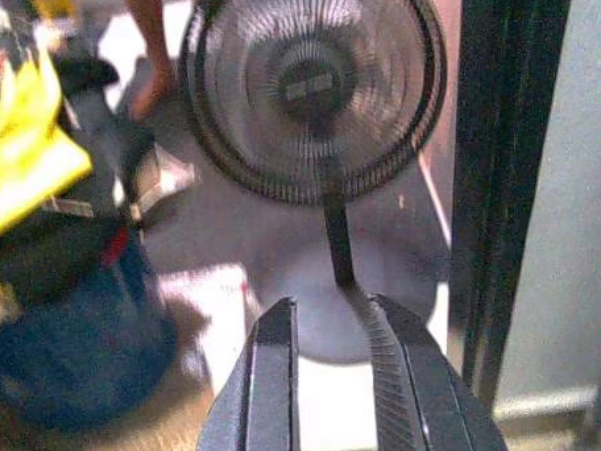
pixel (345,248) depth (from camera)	96cm.
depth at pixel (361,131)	72cm.
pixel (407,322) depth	9cm.
